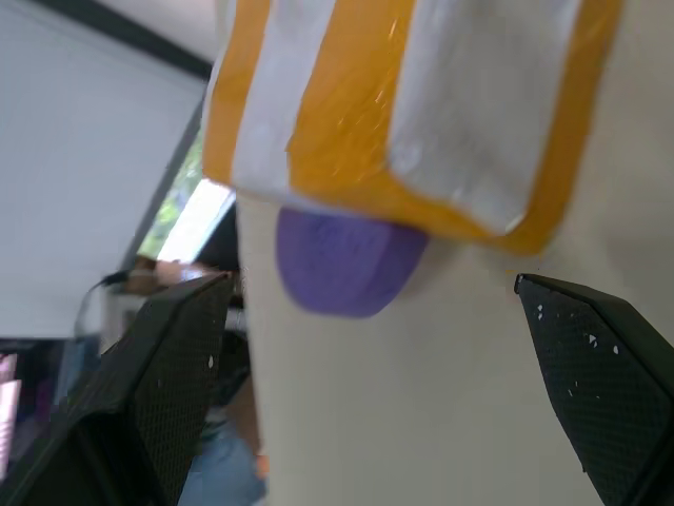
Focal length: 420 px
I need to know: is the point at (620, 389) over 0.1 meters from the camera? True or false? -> False
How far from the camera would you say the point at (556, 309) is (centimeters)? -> Approx. 8.5 centimeters
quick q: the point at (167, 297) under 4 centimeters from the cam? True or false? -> False
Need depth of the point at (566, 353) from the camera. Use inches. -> Approx. 3.2 inches
